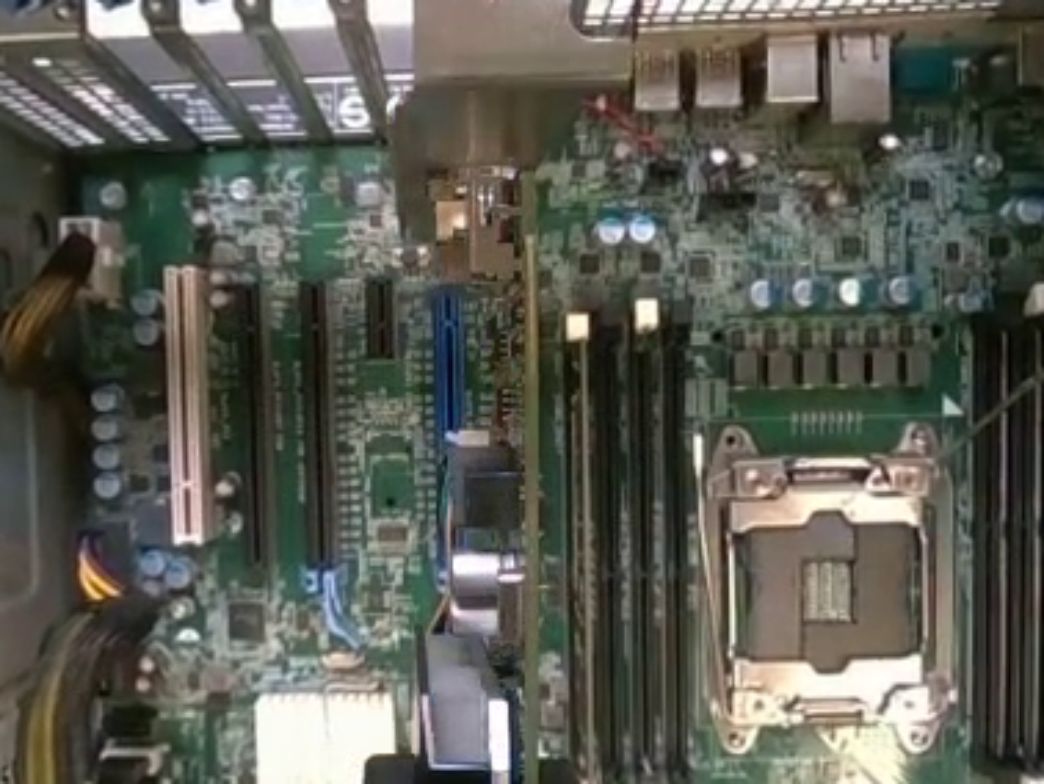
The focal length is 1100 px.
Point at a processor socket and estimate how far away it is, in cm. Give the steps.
Pixel: (824, 547)
Edges: (824, 459), (833, 724)
Span in the image = √((833 - 824)² + (724 - 459)²) = 265 px
True span ≈ 8.2 cm
Depth = focal length · true span / span in the image = 1100 · 8.2 / 265 = 34.0 cm
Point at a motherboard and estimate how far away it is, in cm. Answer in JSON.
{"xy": [824, 401], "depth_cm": 33.2}
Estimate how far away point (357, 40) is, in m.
0.248
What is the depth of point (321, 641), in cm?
34.8
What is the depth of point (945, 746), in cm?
33.6
